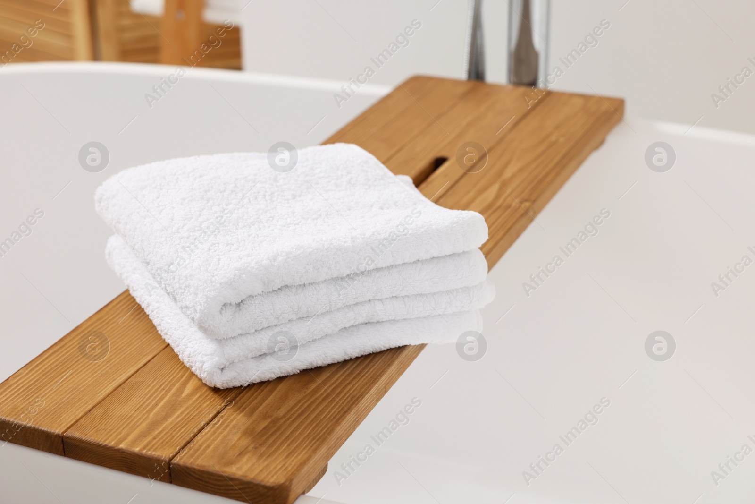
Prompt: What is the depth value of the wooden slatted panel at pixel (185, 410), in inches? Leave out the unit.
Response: 37.1

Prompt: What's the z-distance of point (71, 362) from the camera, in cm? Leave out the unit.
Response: 99.9

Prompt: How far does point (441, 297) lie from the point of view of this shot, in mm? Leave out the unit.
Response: 1014

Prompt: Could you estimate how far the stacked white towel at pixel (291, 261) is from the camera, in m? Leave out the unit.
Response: 0.945

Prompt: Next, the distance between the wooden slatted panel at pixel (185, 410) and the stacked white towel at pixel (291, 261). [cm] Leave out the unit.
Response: 14.7

